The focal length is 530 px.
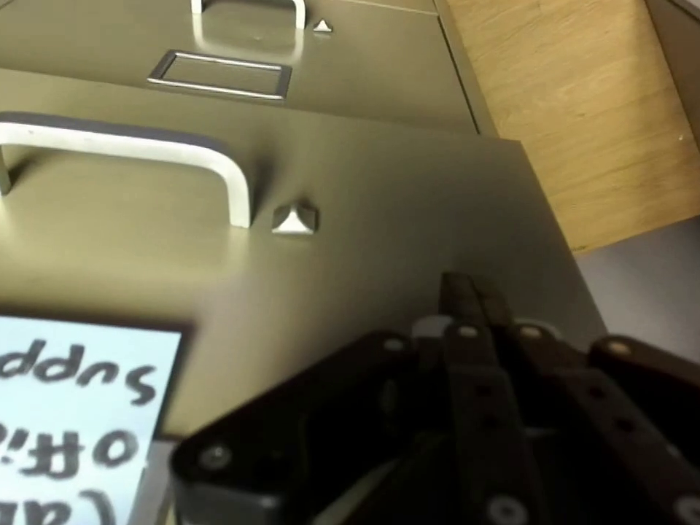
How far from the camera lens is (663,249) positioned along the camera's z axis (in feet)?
3.067

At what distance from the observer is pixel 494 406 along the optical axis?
0.304ft

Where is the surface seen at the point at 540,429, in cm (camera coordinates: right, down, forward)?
(3.6, 3.1, 9.9)

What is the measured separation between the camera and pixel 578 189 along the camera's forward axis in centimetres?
81.4

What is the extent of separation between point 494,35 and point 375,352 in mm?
651

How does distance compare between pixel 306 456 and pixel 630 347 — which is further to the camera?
pixel 630 347

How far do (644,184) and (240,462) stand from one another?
870 millimetres

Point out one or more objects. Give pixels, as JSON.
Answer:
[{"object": "handwritten label", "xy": [28, 409]}]

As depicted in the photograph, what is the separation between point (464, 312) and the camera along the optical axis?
139 mm

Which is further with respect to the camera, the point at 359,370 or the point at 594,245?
the point at 594,245

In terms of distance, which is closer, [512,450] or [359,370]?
[512,450]

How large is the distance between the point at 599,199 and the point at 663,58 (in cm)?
21.8

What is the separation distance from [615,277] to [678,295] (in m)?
0.118

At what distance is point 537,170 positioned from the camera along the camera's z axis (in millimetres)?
792

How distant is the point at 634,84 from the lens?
70.3cm

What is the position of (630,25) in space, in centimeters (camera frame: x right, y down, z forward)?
(34.6, -29.2, 65.5)

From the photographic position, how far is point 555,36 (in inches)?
26.19

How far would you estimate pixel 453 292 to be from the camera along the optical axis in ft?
0.501
